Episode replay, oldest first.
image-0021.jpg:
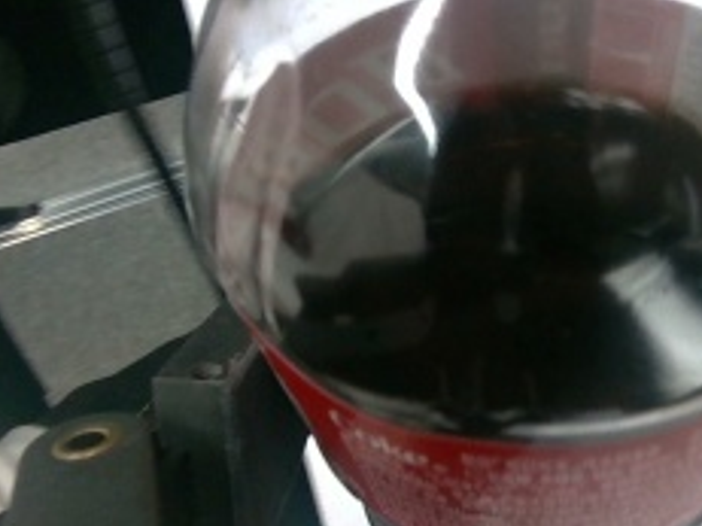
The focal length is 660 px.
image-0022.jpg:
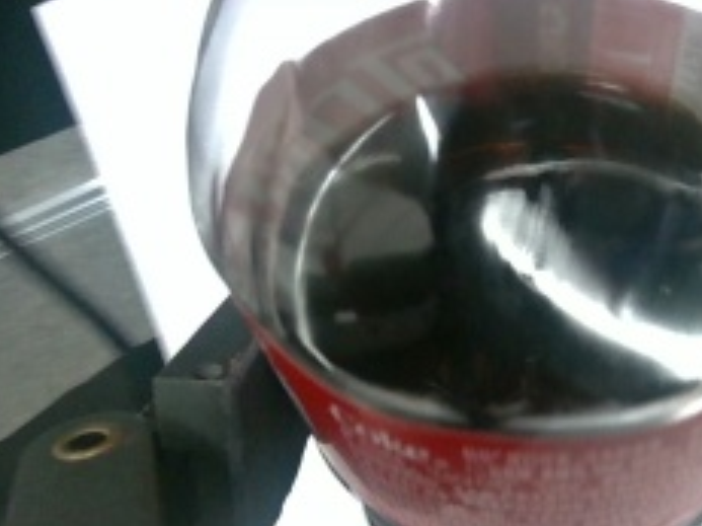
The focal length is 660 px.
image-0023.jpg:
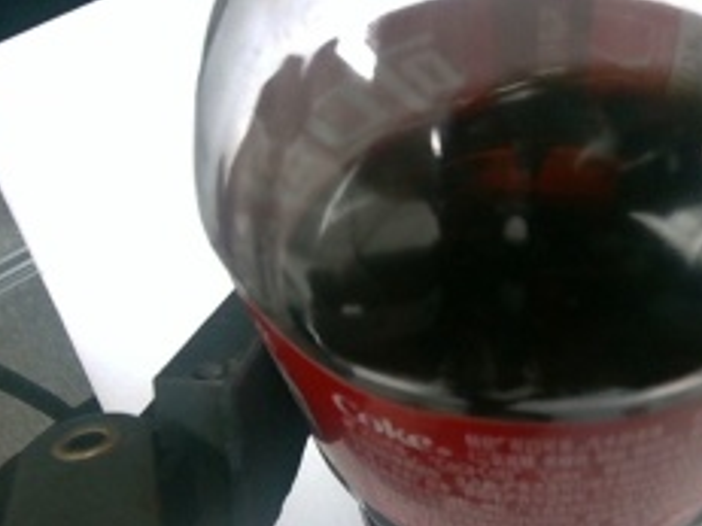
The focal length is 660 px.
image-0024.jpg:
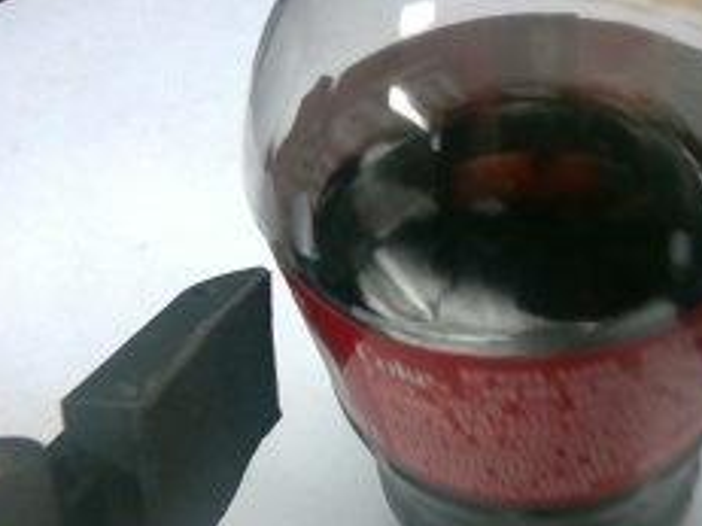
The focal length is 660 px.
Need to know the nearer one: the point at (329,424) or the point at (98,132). Looks like the point at (329,424).
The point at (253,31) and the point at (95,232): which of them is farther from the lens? The point at (253,31).
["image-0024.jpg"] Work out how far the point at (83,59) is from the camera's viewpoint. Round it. Roughly 14 inches from the viewpoint.
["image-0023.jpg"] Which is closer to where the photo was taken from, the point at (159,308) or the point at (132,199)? The closer one is the point at (159,308).
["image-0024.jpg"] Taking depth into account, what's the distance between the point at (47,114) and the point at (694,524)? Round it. I get 12 inches.
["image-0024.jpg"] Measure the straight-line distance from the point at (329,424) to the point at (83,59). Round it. It comes to 11 inches.
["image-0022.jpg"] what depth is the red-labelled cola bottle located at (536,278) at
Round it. I'd say 2 inches.
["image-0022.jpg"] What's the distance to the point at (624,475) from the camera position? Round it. Estimated at 2 inches.
